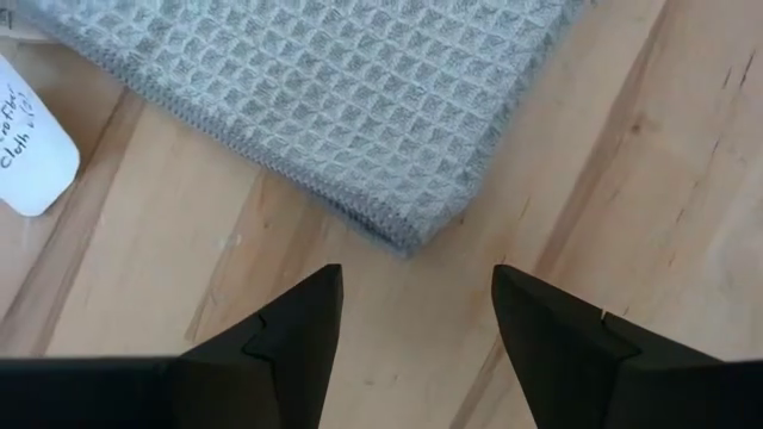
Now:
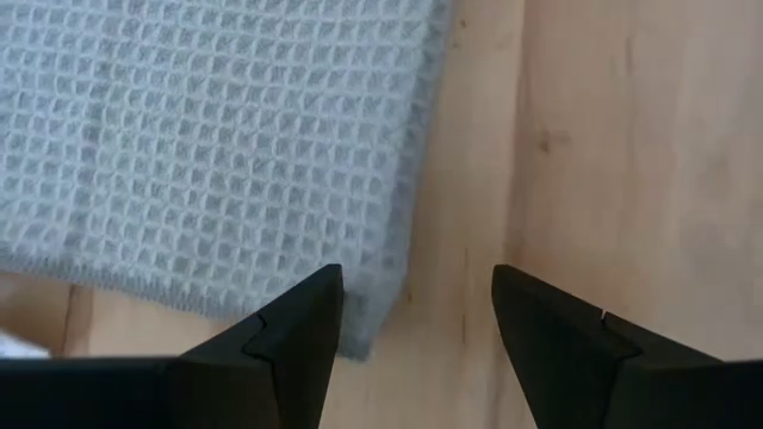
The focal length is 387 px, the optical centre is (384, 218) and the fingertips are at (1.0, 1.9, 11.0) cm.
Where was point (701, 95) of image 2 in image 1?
out of view
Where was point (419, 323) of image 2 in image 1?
[460, 253]
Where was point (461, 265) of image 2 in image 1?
[518, 215]
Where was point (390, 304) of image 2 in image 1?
[452, 216]
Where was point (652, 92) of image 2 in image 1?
[751, 111]
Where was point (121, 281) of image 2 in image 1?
[181, 105]
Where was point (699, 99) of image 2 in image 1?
out of view
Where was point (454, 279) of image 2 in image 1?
[506, 226]
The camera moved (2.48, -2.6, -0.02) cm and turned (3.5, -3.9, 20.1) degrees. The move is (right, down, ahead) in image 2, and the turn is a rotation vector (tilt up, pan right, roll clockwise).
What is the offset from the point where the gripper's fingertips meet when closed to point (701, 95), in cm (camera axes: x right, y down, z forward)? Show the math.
Same point in image 1: out of view, so can't triangulate
Depth by eye ≈ 11.2 cm
Right of the camera = (x - centre x) × depth / focal length = (701 - 384) × 11.2 / 387 = 9.2 cm
Down from the camera = (y - centre y) × depth / focal length = (95 - 218) × 11.2 / 387 = -3.6 cm
From the fingertips = (right, down, depth) - fingertips = (9.2, -3.6, 11.2) - (1.0, 1.9, 11.0) = (8.2, -5.5, 0.2) cm
Would closing now pinch that exact spot? no
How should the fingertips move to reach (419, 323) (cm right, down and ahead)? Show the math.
Same point in image 1: (460, 253)
Lens distortion: small
With the camera's turn undone = (460, 253) rotated by (-3.5, 3.9, -20.1) degrees = (500, 244)
Disparity in x = 500 - 419 = 81 px
Pixels from centre = 500 - 384 = 116 px
Depth = (focal length × move right - pixels from centre × move ahead) / disparity = (387 × 2.48 - 116 × (-0.02)) / 81 = (959.76 - (-2.32)) / 81 = 962.08 / 81 = 11.9 cm
Right of the camera = (x - centre x) × depth / focal length = (419 - 384) × 11.9 / 387 = 1.1 cm
Down from the camera = (y - centre y) × depth / focal length = (323 - 218) × 11.9 / 387 = 3.2 cm
From the fingertips = (right, down, depth) - fingertips = (1.1, 3.2, 11.9) - (1.0, 1.9, 11.0) = (0.1, 1.3, 0.9) cm
Would closing now pinch that exact spot? maybe
